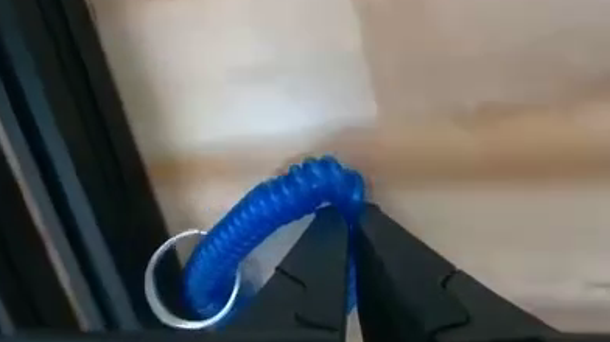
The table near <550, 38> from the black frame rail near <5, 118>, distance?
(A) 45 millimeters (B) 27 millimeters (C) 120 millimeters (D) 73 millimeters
(C)
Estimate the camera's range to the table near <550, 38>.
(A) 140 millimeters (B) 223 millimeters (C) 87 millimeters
(C)
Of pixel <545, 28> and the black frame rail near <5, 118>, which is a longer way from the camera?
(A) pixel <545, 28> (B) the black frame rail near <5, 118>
(B)
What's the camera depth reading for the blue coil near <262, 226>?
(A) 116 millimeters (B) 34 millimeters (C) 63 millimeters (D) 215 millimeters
(A)
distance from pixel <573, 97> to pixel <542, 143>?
10 millimeters
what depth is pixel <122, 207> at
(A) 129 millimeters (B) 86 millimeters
(A)
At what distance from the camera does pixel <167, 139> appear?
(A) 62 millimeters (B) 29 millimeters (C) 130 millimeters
(C)
